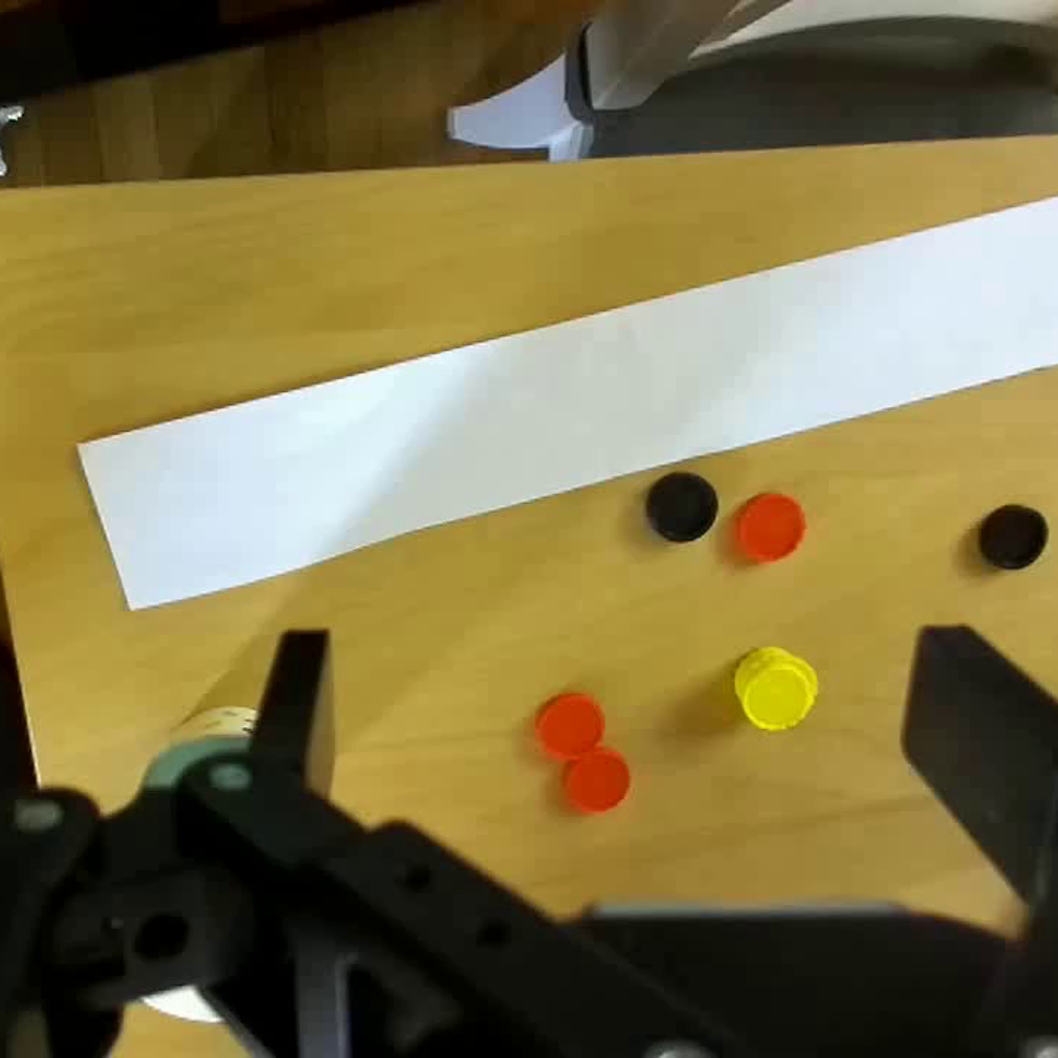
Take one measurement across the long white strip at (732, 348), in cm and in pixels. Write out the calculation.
Physical size ≈ 7.4 cm
Edges: (716, 283), (757, 443)
Size in the image = √((757 - 716)² + (443 - 283)²) = 165 px
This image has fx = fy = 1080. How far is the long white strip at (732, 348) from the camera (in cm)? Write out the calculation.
Distance from the camera = focal length · physical size / size in the image = 1080 · 7.4 / 165 = 48.4 cm
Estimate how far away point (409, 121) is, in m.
1.19
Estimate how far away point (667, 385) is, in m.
0.47
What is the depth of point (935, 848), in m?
0.56
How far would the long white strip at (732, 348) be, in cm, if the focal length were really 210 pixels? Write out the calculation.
Distance from the camera = focal length · physical size / size in the image = 210 · 7.4 / 165 = 9.4 cm
